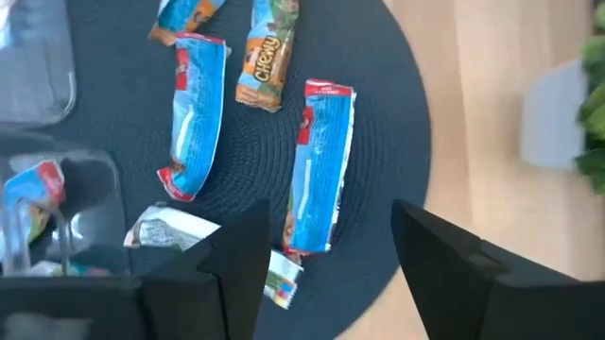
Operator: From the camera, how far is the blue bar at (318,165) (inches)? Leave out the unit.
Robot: 9
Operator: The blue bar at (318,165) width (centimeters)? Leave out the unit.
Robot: 4
